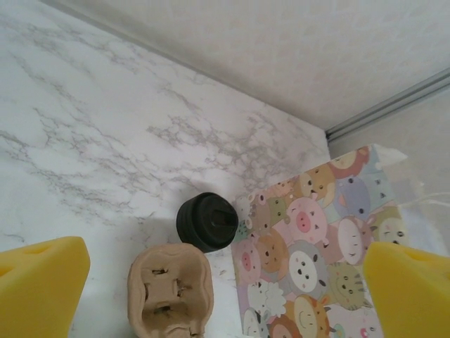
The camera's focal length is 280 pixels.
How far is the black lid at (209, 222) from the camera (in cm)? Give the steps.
Real size ≈ 9.1 cm
Opposite edges: (180, 208), (234, 234)
Size in the image = sqrt((234 - 180)^2 + (234 - 208)^2) = 60 px
Distance from the camera = focal length * real size / size in the image = 280 * 9.1 / 60 = 42.5 cm
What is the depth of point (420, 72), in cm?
64.7
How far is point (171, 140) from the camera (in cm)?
47.1
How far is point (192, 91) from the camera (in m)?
0.545
